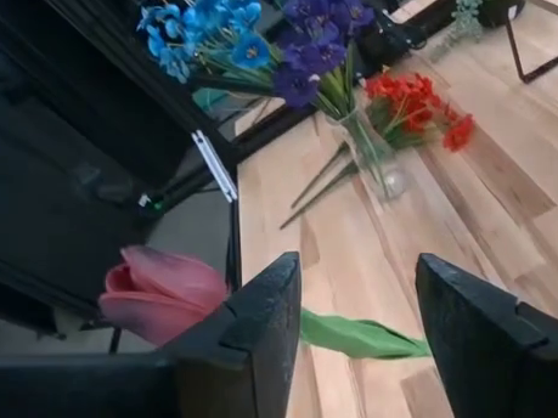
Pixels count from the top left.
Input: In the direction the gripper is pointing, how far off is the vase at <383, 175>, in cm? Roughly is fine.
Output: 39 cm
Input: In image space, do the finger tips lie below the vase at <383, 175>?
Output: yes
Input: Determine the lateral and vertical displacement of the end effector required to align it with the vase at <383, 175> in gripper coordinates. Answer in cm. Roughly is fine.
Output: right by 6 cm and down by 9 cm
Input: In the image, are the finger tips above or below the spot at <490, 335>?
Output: above
